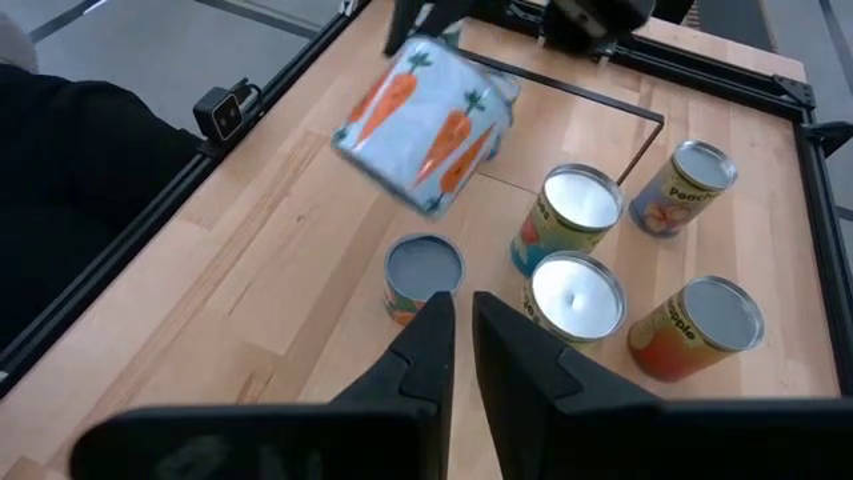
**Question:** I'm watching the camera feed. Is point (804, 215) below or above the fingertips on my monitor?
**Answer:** above

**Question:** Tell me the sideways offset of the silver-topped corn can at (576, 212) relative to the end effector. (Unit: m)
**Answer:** right 0.111 m

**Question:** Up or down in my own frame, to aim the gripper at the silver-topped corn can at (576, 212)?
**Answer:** down

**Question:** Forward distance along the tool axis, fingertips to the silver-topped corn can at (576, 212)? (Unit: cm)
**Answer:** about 23.4 cm

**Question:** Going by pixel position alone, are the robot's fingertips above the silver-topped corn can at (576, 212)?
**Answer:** no

